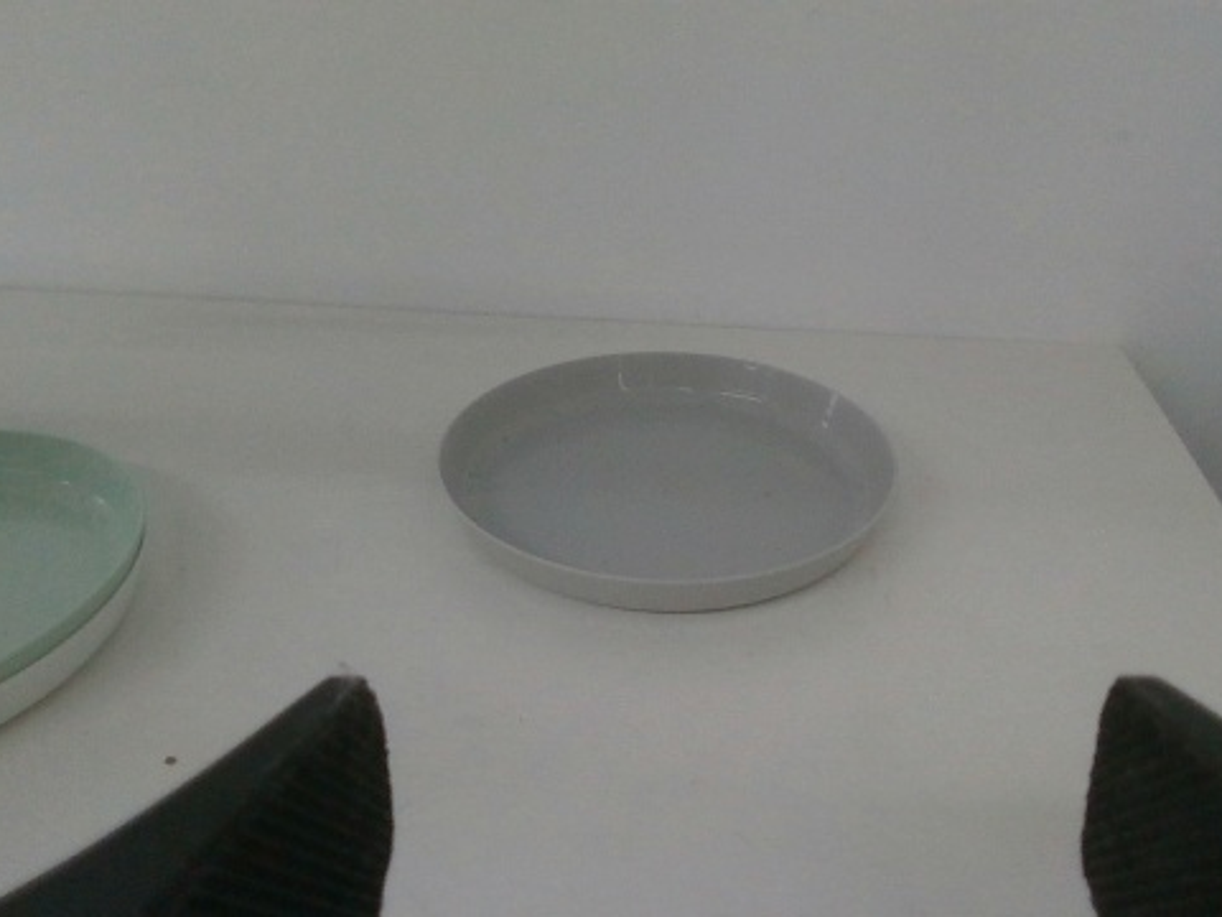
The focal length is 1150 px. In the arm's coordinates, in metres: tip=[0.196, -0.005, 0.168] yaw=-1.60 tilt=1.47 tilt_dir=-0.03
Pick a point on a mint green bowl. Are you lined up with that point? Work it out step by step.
Mint green bowl: at (3, 510)
Spot straight below the gripper: below the image
Gap right in the image ~ -0.262 m
Gap up in the image ~ 0.291 m
Image right, in the arm's axes = (cos(yaw), sin(yaw)) = (cos(-1.60), sin(-1.60)) = (-0.029, -1.000)
Image up, in the arm's axes = (-sin(yaw), cos(yaw)) = (1.000, -0.029)
Move = gap right * image right + gap up * image up = -0.262 * (-0.029, -1.000) + 0.291 * (1.000, -0.029) = (0.299, 0.254) m
New position = tip + move = (0.196, -0.005) + (0.299, 0.254) = (0.495, 0.249) m
Length of the move = sqrt(0.299**2 + 0.254**2) = 0.392 m
Lined up (within 0.02 m)? 0.392 >= 0.02, so no
